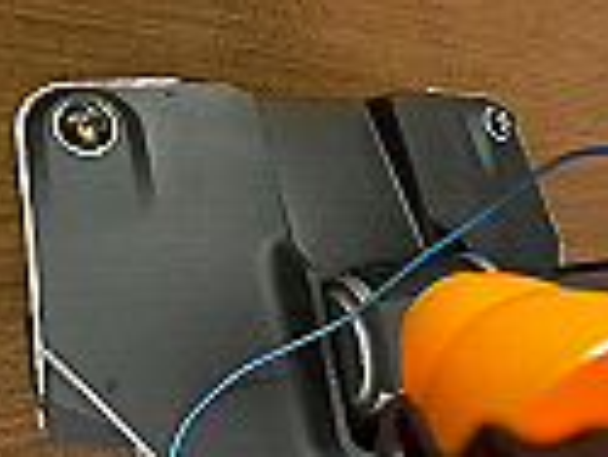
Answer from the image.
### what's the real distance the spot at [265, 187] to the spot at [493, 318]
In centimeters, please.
33.5 centimeters

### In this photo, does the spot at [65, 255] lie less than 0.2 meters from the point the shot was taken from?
no

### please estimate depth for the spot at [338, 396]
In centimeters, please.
38.3 centimeters

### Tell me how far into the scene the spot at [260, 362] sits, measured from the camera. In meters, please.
0.398 meters

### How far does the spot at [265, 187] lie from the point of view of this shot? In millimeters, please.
476 millimeters

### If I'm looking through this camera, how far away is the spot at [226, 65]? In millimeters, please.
737 millimeters

